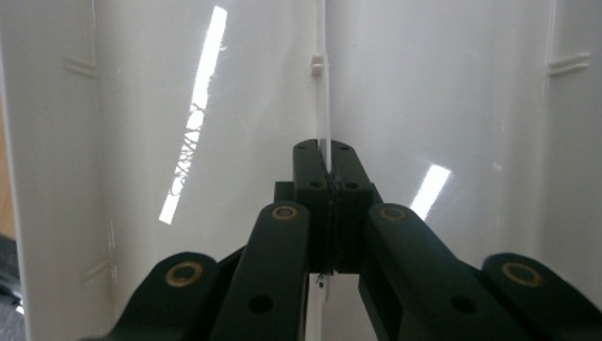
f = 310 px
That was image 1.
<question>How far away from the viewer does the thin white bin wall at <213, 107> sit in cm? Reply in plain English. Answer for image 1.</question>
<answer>Looking through the camera, the thin white bin wall at <213, 107> is about 17.3 cm away.</answer>
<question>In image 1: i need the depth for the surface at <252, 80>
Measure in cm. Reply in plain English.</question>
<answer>The camera is separated from the surface at <252, 80> by 17.0 cm.</answer>
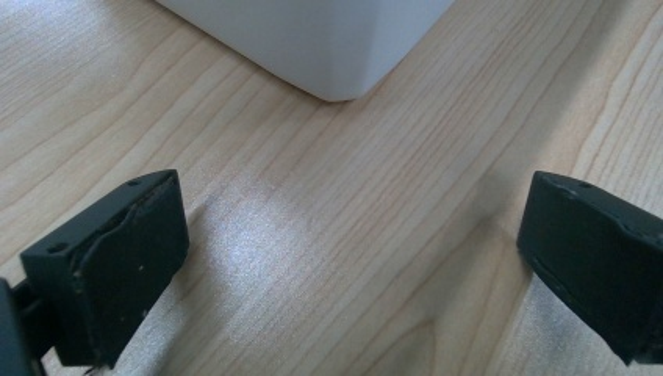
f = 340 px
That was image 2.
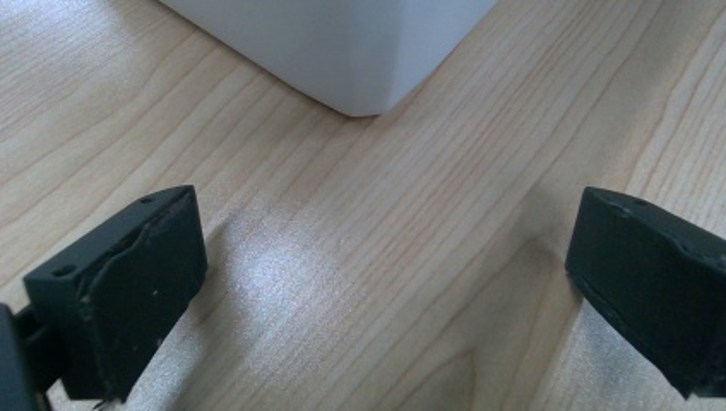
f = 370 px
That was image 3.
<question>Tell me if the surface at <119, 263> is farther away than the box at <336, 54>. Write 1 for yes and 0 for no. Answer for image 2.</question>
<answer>0</answer>
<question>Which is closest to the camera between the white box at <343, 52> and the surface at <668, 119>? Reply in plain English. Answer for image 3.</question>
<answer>For the white box at <343, 52> versus the surface at <668, 119>, closer to the camera is the white box at <343, 52>.</answer>
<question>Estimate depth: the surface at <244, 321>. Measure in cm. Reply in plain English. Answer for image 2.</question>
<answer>Looking through the camera, the surface at <244, 321> is about 9.0 cm away.</answer>
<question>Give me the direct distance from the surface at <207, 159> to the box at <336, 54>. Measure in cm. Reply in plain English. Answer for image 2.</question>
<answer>The segment joining the surface at <207, 159> and the box at <336, 54> has a length of 5.2 cm.</answer>
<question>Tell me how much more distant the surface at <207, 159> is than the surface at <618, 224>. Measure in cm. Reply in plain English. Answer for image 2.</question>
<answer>Relative to the surface at <618, 224>, the surface at <207, 159> is further back by 4.6 cm.</answer>
